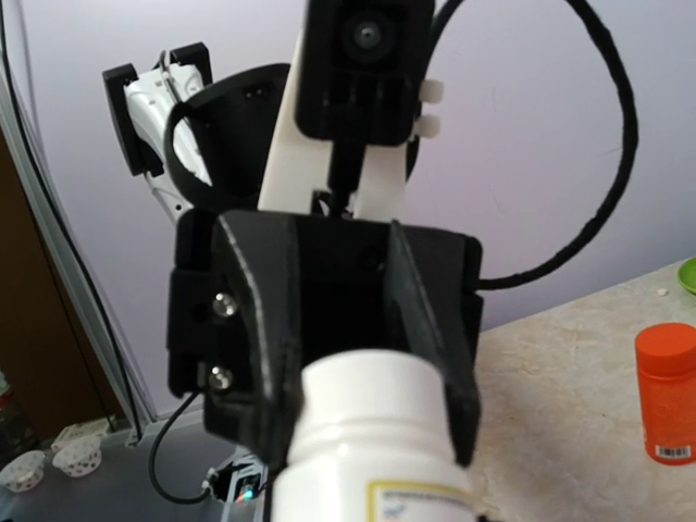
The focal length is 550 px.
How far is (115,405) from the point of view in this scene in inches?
30.62

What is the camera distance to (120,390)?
0.754m

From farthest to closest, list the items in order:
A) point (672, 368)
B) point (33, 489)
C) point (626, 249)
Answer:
point (626, 249) → point (33, 489) → point (672, 368)

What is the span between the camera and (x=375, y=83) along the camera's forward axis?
15.1cm

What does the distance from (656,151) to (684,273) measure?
7.60 inches

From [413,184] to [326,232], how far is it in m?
0.587

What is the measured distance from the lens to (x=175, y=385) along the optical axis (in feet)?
0.576

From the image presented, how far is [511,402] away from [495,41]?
458mm

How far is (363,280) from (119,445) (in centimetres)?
70.8

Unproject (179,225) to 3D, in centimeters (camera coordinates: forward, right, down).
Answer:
(17.0, -5.1, -1.1)

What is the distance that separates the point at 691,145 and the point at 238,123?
77.6 centimetres

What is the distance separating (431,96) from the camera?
6.60 inches

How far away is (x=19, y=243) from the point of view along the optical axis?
712 millimetres

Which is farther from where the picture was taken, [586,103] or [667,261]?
[667,261]

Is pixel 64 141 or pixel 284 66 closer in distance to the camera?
pixel 284 66

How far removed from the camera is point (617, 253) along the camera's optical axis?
2.542ft

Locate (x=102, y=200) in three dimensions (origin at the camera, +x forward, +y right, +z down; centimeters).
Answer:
(70.5, -32.1, -8.1)

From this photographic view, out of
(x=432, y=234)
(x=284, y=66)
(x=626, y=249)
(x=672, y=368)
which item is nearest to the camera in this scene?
(x=432, y=234)

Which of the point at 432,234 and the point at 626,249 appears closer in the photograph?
the point at 432,234

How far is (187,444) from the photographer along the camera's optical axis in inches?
27.24

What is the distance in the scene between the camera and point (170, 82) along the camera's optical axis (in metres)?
0.413

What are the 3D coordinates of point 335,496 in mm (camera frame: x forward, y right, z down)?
(75, -1, 33)

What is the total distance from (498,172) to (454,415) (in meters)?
0.684
